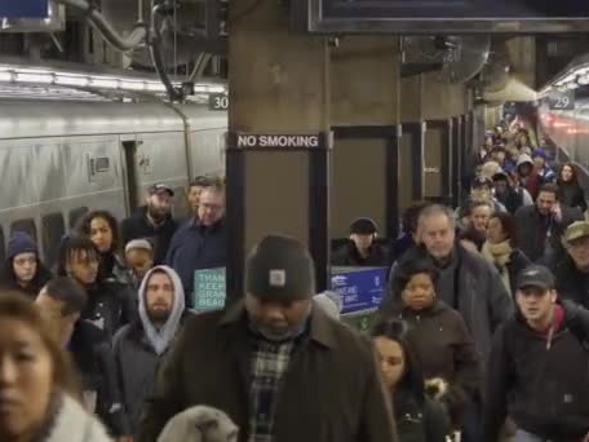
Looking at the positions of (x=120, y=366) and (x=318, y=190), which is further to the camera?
(x=318, y=190)

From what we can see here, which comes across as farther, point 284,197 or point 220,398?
point 284,197

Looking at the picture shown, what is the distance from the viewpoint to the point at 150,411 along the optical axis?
4.25 m

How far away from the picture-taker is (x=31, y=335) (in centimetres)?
306

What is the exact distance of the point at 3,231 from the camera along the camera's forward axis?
11.0m

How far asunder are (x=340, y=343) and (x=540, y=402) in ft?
8.71

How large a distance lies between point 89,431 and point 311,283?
116cm

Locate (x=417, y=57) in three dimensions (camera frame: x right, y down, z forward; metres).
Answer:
(1.60, -2.12, 19.98)

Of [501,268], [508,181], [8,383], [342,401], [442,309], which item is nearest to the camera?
[8,383]

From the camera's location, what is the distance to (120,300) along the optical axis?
782 cm

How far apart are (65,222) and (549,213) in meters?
3.93

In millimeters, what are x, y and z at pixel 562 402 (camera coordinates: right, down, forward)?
(1145, 775, 6565)

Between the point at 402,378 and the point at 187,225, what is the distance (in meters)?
4.57

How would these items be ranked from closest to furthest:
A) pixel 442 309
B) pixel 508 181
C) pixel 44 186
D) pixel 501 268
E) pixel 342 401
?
pixel 342 401 → pixel 442 309 → pixel 501 268 → pixel 44 186 → pixel 508 181

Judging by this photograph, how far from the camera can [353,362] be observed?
13.5ft

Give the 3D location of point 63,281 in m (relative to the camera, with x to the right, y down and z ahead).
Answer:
(-0.95, 0.25, 6.33)

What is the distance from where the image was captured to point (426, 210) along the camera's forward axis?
753 centimetres

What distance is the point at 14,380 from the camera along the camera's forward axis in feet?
9.65

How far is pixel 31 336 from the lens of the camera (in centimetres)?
306

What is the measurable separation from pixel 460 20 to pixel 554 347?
5.21 feet

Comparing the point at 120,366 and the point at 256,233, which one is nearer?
the point at 120,366

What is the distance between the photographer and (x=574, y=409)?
6.57 meters

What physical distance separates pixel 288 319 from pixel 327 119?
579 cm
